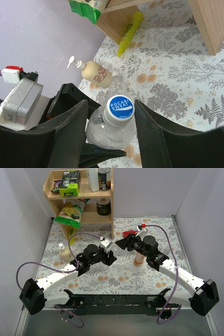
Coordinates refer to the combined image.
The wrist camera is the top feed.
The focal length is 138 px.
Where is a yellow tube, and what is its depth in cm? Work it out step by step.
Pixel: (129, 33)
Edge pixels: (117, 55), (140, 11)
Size in pixels = √((140 − 117)² + (55 − 11)²) = 50 px
Physical size ≈ 21.4 cm
Distance = focal length × physical size ÷ size in pixels = 138 × 21.4 ÷ 50 = 59.1 cm
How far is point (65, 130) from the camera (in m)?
0.079
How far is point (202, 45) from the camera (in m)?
0.380
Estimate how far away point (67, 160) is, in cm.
8.3
